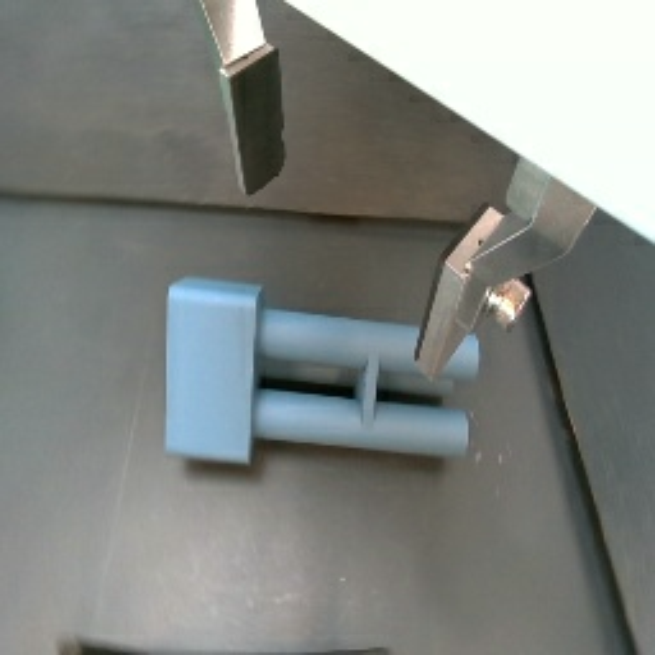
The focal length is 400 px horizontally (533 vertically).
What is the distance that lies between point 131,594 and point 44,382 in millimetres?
109

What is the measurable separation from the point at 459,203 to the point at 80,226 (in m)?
0.271

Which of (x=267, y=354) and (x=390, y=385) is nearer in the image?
(x=267, y=354)

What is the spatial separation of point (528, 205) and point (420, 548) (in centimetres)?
15.1

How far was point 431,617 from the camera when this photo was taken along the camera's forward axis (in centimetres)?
19.1

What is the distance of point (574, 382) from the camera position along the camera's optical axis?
9.12 inches

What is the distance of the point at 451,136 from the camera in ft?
0.908

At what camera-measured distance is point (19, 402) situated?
0.225 metres

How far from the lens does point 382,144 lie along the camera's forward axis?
0.278 meters

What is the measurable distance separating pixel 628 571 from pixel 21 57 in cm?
42.0

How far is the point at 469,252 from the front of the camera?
11.2 centimetres

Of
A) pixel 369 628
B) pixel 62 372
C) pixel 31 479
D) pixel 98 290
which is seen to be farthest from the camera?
pixel 98 290

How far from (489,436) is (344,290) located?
11.3 cm

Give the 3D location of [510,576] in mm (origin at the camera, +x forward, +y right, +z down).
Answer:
(200, 96, 95)

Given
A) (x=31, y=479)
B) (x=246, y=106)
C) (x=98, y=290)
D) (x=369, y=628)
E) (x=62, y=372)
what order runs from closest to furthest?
(x=246, y=106)
(x=369, y=628)
(x=31, y=479)
(x=62, y=372)
(x=98, y=290)

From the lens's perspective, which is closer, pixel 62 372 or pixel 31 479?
pixel 31 479

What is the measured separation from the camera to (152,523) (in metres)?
0.202

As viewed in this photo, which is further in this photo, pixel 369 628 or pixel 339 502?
pixel 339 502

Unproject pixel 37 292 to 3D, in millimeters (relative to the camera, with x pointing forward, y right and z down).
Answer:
(256, -183, -17)

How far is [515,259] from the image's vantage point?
0.103 metres

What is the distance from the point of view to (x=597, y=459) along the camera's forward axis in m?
0.212

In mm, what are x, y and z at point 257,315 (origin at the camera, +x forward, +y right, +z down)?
(183, -29, -4)

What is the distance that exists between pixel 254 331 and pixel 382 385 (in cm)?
8.1
